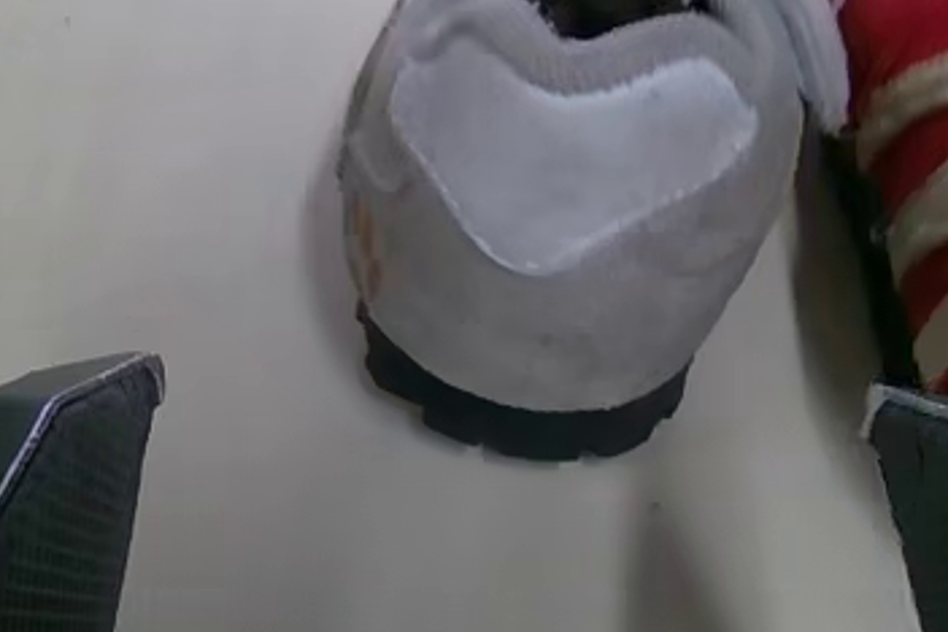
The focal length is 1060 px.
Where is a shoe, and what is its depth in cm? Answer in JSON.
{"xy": [563, 203], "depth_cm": 12.7}
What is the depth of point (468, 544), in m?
0.145
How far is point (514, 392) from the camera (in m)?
0.142
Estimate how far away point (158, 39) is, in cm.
20.5
